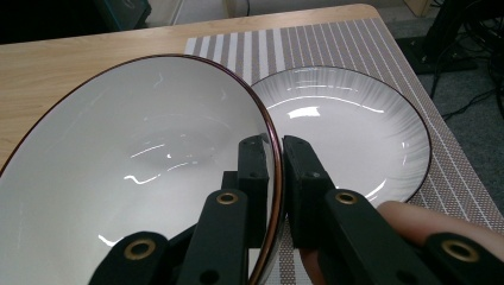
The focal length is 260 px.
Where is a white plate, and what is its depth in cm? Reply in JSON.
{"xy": [333, 107], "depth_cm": 27.9}
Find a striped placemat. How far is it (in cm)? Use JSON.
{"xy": [352, 44], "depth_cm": 36.2}
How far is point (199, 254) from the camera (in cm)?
5.3
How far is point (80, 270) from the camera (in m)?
0.136
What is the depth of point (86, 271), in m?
0.138
